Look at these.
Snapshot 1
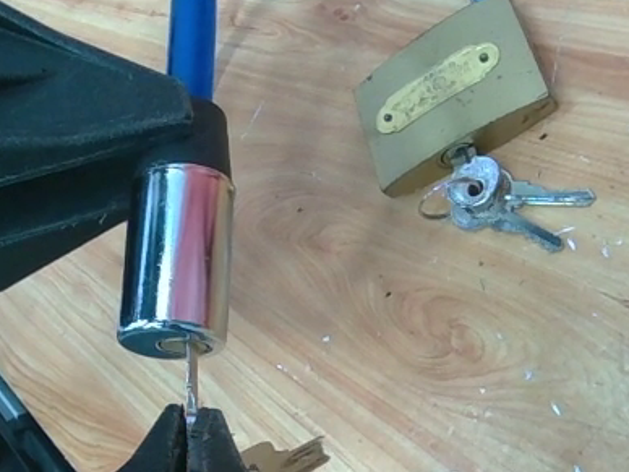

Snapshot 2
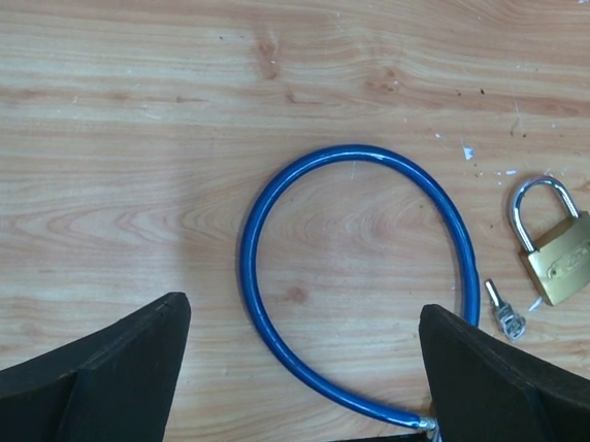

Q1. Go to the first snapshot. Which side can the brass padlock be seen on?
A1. Right

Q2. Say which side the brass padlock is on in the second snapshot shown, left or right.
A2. Right

